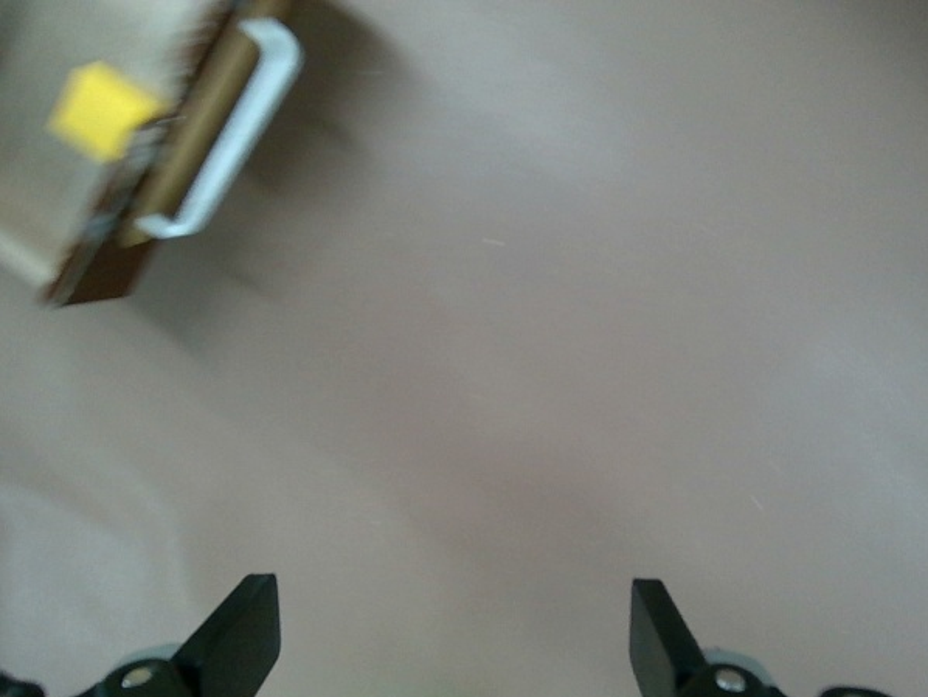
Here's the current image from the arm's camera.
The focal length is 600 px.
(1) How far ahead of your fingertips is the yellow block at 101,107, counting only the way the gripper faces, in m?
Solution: 0.265 meters
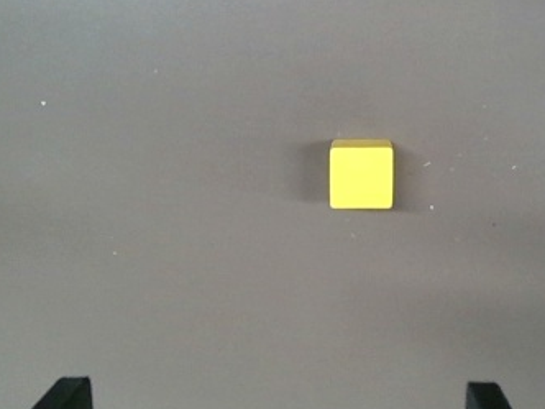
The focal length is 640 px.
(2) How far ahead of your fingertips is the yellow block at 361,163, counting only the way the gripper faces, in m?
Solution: 0.347 meters
